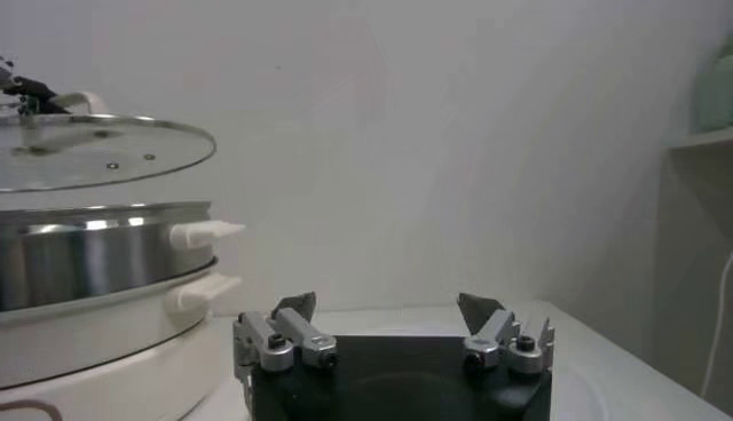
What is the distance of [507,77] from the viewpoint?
2.226ft

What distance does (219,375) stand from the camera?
1.493 ft

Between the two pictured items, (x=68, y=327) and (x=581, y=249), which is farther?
(x=581, y=249)

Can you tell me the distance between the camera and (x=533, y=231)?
704mm

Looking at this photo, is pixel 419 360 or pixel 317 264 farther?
pixel 317 264

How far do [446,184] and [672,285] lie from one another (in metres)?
0.481

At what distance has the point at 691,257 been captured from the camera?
0.709 meters

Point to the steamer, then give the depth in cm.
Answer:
(93, 254), 29.7 cm

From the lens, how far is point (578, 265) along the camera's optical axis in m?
0.710

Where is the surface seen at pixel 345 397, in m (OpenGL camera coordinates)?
(-0.009, -0.062, -0.125)

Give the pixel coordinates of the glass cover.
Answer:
(99, 149)

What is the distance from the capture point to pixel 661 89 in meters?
0.679

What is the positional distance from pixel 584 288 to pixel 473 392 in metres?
0.701

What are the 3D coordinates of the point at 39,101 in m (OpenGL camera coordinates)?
(-0.334, 0.112, -0.375)

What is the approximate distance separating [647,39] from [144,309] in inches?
34.38

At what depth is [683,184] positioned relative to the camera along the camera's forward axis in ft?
2.284

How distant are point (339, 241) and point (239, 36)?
420 mm

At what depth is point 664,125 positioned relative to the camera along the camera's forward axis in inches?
26.99

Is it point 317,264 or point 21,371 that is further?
point 317,264
